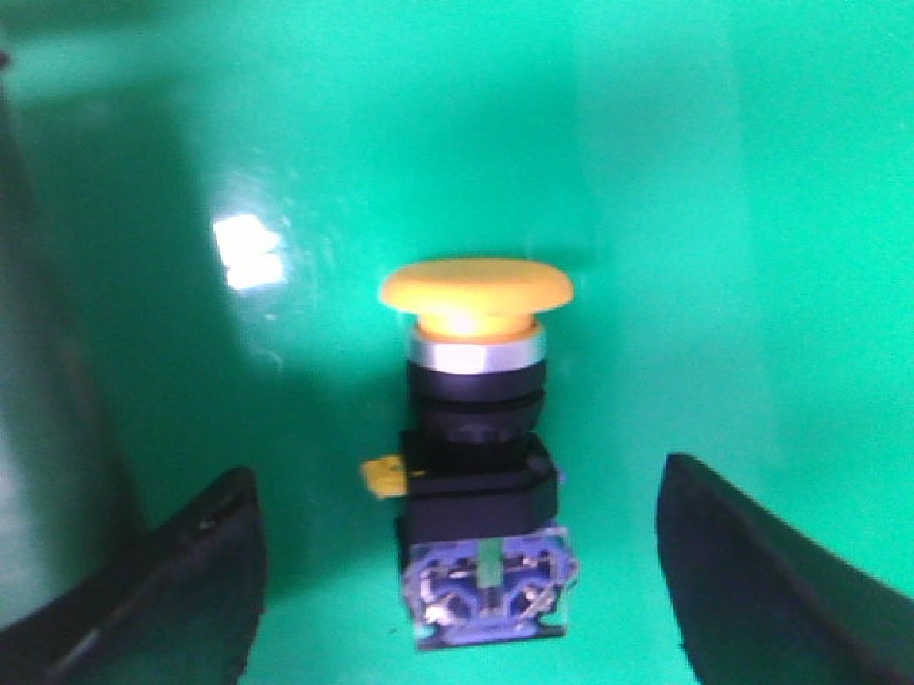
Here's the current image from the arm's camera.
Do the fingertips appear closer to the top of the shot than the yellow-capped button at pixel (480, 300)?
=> No.
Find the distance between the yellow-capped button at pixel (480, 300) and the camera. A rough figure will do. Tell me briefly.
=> Somewhere near 13 cm.
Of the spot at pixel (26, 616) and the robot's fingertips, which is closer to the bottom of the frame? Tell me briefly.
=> The spot at pixel (26, 616) is nearer the bottom of the frame than the robot's fingertips.
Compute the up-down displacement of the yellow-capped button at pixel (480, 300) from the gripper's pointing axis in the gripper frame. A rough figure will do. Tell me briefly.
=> 3 cm up relative to the gripper axis.
